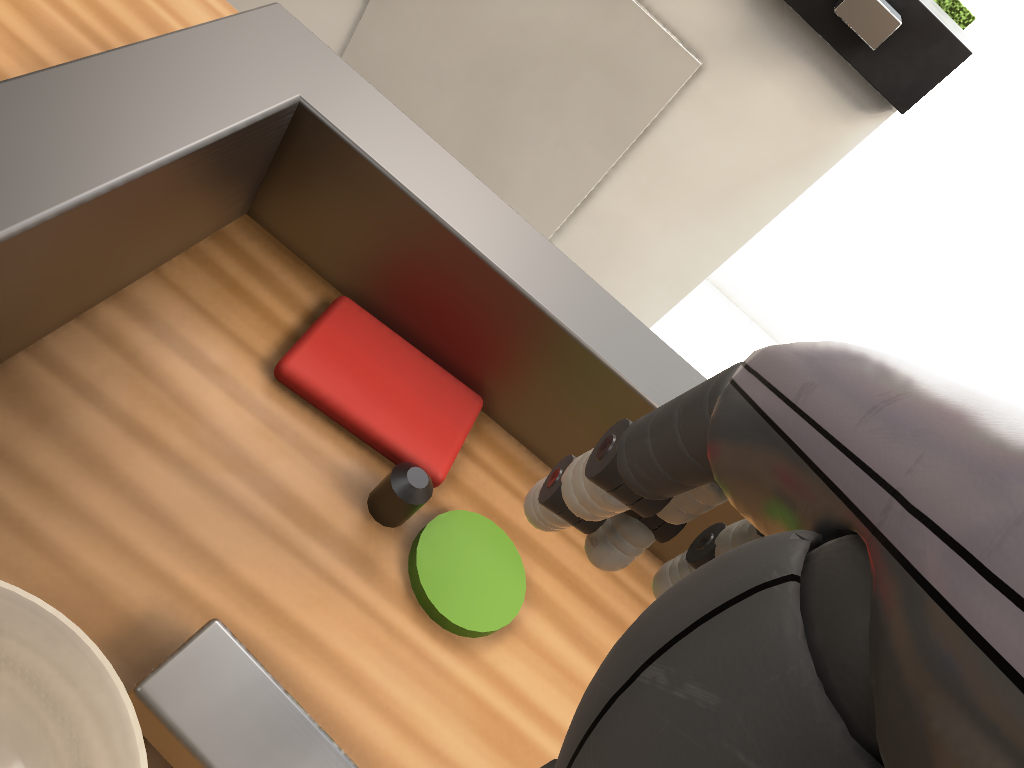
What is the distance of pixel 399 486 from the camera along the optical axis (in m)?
0.248

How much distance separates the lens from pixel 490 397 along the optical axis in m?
0.309

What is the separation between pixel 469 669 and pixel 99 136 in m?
0.192

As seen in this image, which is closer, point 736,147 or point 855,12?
point 855,12

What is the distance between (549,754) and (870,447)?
204 mm

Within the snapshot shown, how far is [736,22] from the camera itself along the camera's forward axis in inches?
40.98

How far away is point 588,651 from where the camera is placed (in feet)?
0.915

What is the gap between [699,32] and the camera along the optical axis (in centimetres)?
106.4

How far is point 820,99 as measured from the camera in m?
1.056

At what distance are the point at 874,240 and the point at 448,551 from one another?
2.158 metres

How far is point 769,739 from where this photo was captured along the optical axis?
0.069m

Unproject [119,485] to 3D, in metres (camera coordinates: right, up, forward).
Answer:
(-0.112, -0.029, 0.218)

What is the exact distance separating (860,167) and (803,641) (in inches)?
87.55

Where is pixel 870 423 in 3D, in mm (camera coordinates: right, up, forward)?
(39, -4, 83)

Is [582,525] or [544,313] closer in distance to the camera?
[582,525]

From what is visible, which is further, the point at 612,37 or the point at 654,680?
the point at 612,37

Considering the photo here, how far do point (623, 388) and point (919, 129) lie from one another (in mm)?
2014

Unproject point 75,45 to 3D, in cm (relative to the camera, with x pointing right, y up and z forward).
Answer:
(-17.3, 13.4, 30.2)

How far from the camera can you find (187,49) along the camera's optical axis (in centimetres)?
24.5

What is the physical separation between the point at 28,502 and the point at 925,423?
21.3 cm

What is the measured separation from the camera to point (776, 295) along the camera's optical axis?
2.297 m

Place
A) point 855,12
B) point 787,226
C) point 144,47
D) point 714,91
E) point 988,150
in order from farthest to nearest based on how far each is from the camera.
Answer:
point 787,226, point 988,150, point 714,91, point 855,12, point 144,47

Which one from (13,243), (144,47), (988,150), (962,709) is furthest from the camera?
(988,150)
